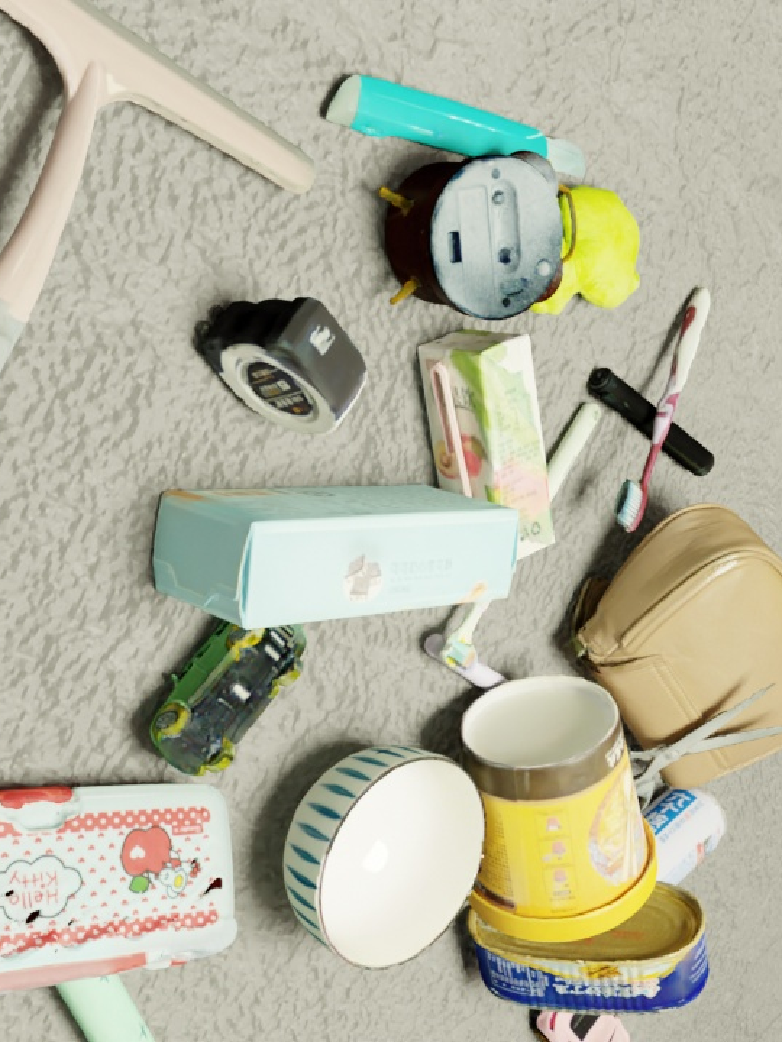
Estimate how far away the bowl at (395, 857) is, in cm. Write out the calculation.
Edges: (383, 746), (383, 967)
True span ≈ 11.9 cm
Span in pixels = 967 - 746 = 221 px
Focal length ≈ 1330 px
Depth = focal length · true span / span in pixels = 1330 · 11.9 / 221 = 71.6 cm
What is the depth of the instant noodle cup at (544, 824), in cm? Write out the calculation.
Edges: (556, 675), (556, 941)
True span ≈ 15.6 cm
Span in pixels = 941 - 675 = 266 px
Depth = focal length · true span / span in pixels = 1330 · 15.6 / 266 = 78.0 cm
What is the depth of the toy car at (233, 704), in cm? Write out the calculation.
Edges: (296, 626), (181, 772)
True span ≈ 9.0 cm
Span in pixels = √((296 - 181)² + (772 - 626)²) = 186 px
Depth = focal length · true span / span in pixels = 1330 · 9.0 / 186 = 64.4 cm
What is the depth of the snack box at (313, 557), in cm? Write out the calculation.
Edges: (151, 561), (518, 552)
True span ≈ 18.1 cm
Span in pixels = √((518 - 151)² + (561 - 552)²) = 367 px
Depth = focal length · true span / span in pixels = 1330 · 18.1 / 367 = 65.6 cm
